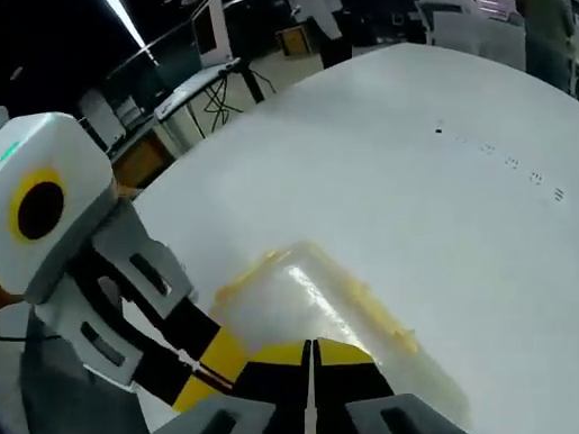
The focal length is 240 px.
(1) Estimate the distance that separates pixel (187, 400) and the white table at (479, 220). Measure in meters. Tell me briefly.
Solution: It comes to 0.286 metres.
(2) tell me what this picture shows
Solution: a tilted view of a white tabletop with a clear, shiny flat item edged in yellow on it, a robot gripper at the left, more gripper fingers at the bottom, and a cluttered room with desks behind.
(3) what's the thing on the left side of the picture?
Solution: it's a white and grey robot gripper with black and yellow fingertips.
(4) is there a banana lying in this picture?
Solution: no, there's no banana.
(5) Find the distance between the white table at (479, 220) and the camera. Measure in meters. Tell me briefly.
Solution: Depth: 0.192 metres.
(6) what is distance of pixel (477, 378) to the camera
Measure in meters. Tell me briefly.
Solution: 0.109 metres, roughly.
